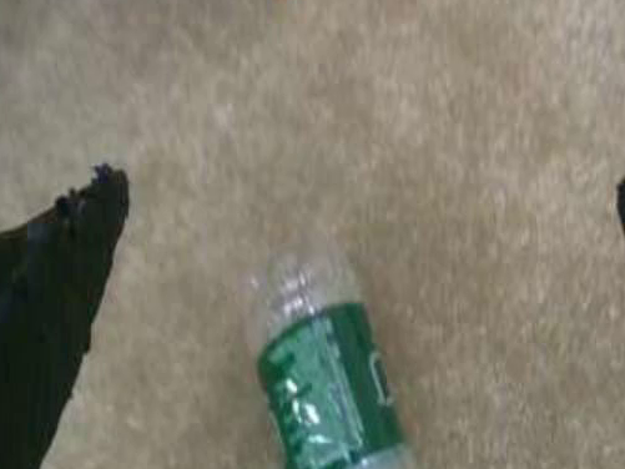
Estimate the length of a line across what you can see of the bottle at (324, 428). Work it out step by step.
Actual span ≈ 5.2 cm
Edge pixels: (281, 439), (395, 411)
Span in pixels = √((395 - 281)² + (439 - 411)²) = 117 px
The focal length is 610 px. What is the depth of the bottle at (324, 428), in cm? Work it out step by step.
Distance from the camera = focal length × actual span / span in pixels = 610 × 5.2 / 117 = 27.1 cm
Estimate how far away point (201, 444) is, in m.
0.314
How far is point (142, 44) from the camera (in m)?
0.408
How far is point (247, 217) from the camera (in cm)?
35.6
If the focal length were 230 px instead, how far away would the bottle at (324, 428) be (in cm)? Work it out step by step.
Distance from the camera = focal length × actual span / span in pixels = 230 × 5.2 / 117 = 10.2 cm
